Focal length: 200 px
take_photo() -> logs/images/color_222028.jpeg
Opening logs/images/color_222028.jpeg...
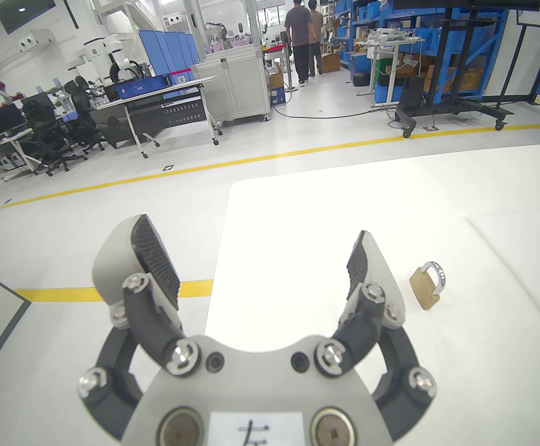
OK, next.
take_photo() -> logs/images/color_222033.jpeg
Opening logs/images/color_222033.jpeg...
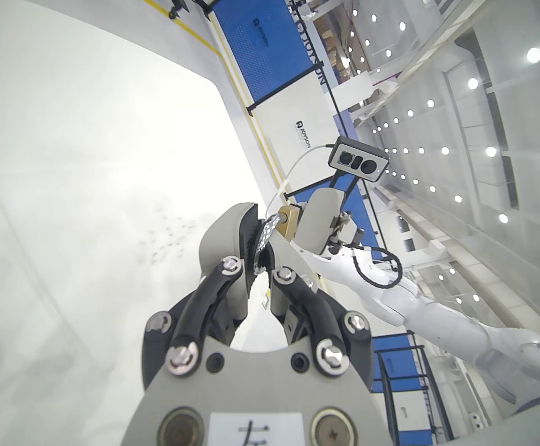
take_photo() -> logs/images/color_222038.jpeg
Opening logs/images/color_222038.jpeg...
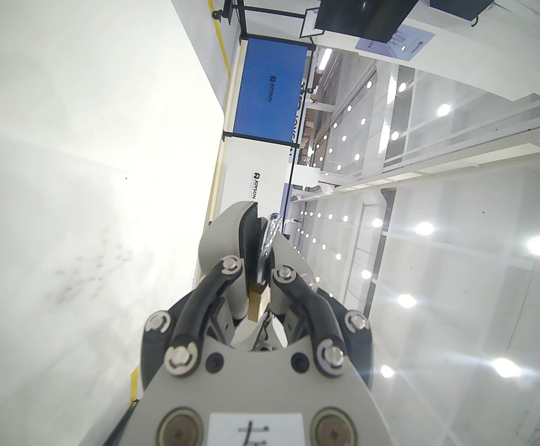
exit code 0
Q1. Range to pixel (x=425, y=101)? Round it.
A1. It's 5.48 m away.

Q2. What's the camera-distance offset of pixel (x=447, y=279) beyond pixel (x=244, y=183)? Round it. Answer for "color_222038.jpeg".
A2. Close to 2.21 m.

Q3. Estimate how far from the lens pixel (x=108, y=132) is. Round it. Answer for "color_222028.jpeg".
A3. 3.31 m, roughly.

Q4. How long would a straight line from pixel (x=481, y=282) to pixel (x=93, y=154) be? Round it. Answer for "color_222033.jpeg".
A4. 9.33 m

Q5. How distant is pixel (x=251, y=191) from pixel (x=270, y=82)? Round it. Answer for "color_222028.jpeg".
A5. Roughly 3.71 m.

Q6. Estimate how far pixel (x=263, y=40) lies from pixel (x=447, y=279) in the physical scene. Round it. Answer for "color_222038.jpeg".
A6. roughly 7.04 m

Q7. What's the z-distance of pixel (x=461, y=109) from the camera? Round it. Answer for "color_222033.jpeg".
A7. Depth: 6.18 m.

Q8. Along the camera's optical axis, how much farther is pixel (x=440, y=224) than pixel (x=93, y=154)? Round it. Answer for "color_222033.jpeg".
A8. Around 7.41 m deeper.

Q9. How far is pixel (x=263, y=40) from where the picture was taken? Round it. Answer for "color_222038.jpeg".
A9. Its depth is about 2.82 m.

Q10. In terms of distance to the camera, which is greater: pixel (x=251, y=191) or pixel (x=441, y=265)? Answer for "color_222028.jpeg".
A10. Pixel (x=251, y=191).

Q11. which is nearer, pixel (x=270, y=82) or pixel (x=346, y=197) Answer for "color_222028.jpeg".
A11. Should be pixel (x=346, y=197).

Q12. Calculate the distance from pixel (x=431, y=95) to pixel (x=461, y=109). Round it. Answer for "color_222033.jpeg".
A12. Straight line: 1.16 m.

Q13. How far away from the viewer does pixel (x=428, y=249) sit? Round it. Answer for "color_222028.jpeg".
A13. It's 0.31 m away.

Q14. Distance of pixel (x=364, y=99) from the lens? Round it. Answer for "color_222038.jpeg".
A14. It's 8.26 m away.

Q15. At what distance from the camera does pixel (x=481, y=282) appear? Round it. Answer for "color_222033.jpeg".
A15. It's roughly 5.89 m from the lens.

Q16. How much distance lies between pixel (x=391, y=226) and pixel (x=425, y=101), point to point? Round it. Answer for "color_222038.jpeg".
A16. They're about 4.24 m apart.

